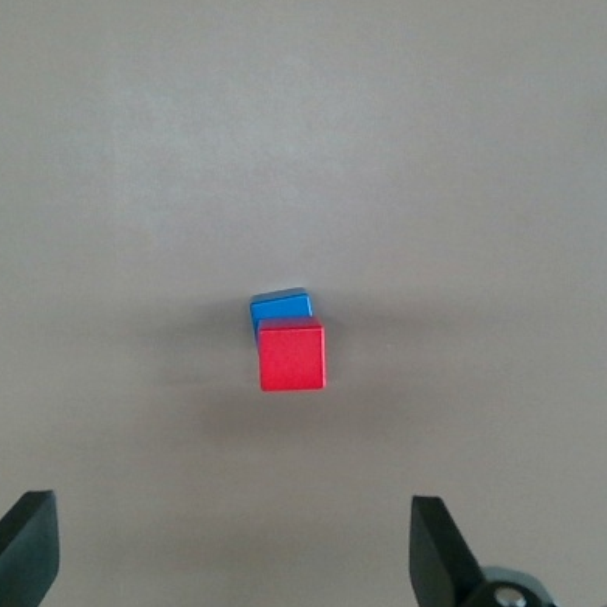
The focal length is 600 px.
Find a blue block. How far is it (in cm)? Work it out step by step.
Pixel: (286, 303)
Opposite edges: (252, 317), (310, 305)
Apparent size = √((310 - 252)² + (317 - 305)²) = 59 px
Actual size ≈ 4.9 cm
Depth = focal length · actual size / apparent size = 600 · 4.9 / 59 = 49.8 cm
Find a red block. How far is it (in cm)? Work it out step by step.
Pixel: (291, 342)
Opposite edges: (290, 319), (293, 391)
Apparent size = √((293 - 290)² + (391 - 319)²) = 72 px
Actual size ≈ 5.4 cm
Depth = focal length · actual size / apparent size = 600 · 5.4 / 72 = 45.0 cm
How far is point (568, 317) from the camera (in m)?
0.556
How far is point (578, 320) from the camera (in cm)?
55.6
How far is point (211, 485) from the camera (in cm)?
56.8
